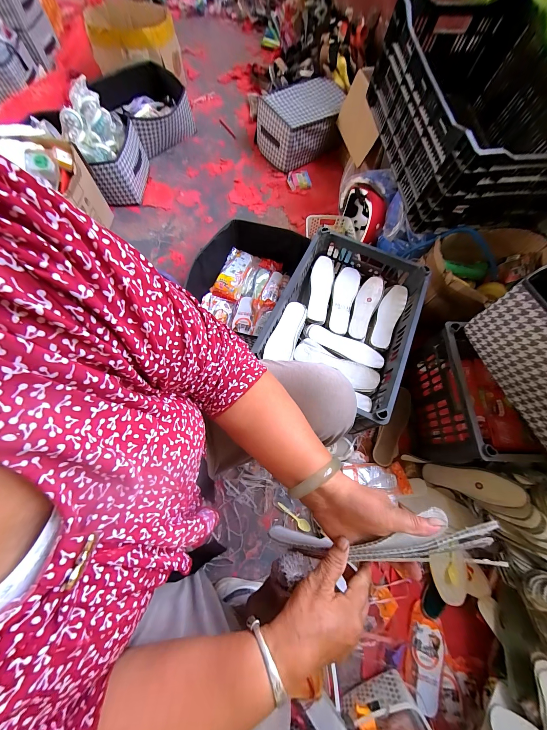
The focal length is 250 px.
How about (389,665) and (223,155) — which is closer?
(389,665)

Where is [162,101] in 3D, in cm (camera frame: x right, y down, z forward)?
(-62.1, -147.0, 142.0)

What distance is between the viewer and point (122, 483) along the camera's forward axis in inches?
7.27

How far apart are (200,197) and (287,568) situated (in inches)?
56.87

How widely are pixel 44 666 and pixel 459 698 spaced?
96.1 cm

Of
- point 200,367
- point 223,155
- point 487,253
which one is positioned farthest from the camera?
point 223,155

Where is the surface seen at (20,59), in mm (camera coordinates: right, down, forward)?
(-1395, -1685, 1400)

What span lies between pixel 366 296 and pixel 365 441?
1.470 feet

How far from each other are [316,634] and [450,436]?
610 millimetres

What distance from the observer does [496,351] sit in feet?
1.891

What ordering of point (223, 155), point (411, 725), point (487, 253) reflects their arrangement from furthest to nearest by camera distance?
point (223, 155), point (487, 253), point (411, 725)

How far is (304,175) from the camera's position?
123.3 cm

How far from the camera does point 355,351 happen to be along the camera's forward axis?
71.4cm

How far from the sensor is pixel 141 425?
208mm

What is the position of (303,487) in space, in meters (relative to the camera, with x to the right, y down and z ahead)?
(0.035, 0.141, 0.292)

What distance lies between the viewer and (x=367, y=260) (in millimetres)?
774

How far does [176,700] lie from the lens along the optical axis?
0.214 m

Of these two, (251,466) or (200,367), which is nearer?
(200,367)

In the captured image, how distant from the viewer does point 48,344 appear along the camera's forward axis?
0.474 ft

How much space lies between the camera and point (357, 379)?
2.226 feet

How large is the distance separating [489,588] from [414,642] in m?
0.232

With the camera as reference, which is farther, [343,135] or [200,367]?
[343,135]

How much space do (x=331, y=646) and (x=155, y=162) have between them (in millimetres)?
1871
